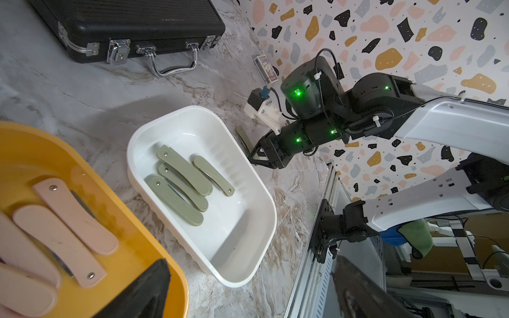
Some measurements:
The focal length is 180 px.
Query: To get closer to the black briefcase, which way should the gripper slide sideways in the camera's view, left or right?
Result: Left
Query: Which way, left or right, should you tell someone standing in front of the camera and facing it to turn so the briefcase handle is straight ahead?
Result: Right
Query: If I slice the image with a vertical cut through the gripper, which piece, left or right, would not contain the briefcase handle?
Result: Right
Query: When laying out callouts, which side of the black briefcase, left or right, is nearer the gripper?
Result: Right
